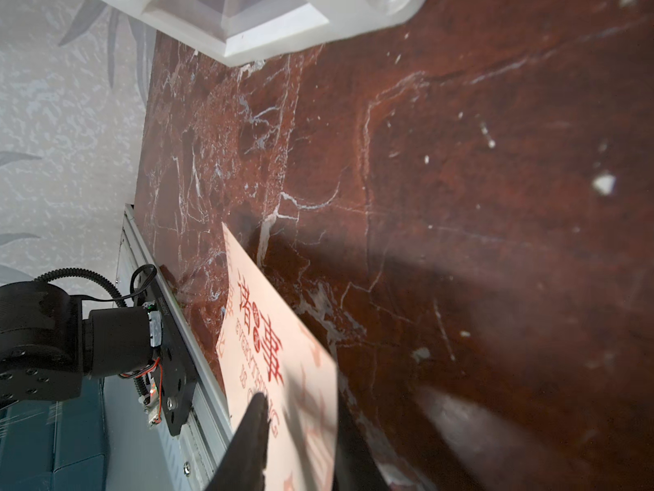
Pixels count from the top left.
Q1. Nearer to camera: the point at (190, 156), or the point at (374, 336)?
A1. point at (374, 336)

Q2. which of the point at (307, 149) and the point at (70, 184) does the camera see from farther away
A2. point at (70, 184)

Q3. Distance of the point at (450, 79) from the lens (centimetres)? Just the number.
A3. 10.0

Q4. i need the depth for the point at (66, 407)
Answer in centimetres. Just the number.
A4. 49.2

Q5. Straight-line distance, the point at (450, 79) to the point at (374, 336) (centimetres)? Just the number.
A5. 9.0

